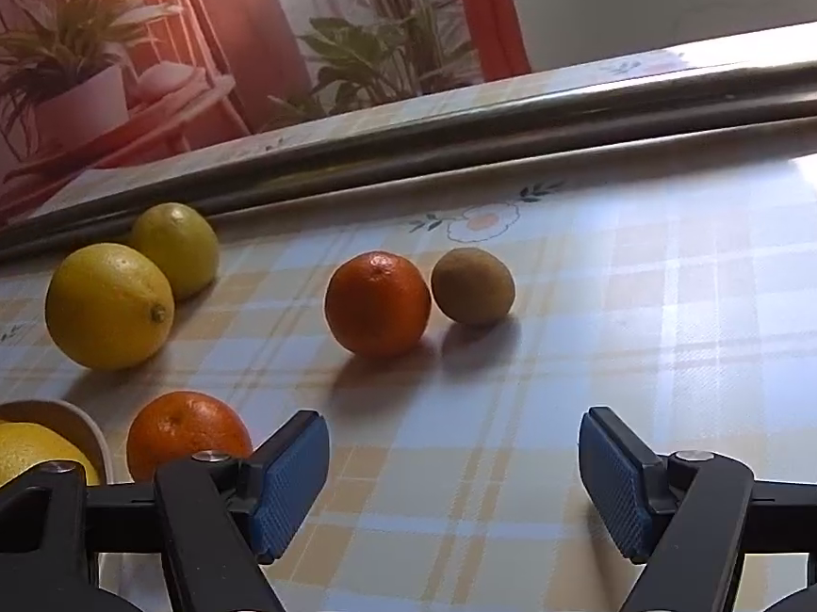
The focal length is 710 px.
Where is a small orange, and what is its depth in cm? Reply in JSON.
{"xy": [379, 303], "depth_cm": 22.5}
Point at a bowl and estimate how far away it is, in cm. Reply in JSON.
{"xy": [70, 417], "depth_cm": 22.0}
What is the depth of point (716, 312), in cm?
20.2
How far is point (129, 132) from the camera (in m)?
0.936
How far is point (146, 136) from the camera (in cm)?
95.1
